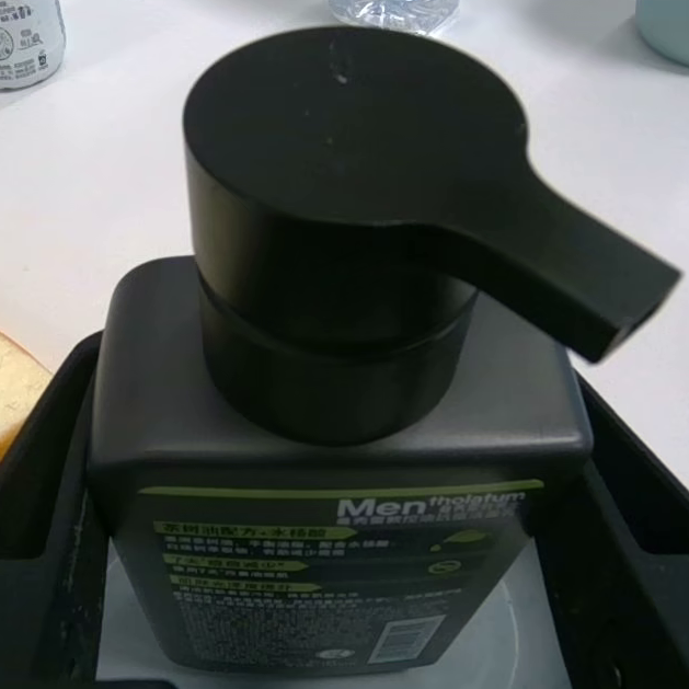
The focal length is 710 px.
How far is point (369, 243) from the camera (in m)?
0.063
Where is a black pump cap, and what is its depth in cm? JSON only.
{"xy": [374, 205], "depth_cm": 6.3}
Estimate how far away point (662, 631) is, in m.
0.073
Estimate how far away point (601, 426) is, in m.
0.104
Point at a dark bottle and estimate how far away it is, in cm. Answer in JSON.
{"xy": [340, 444], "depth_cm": 8.7}
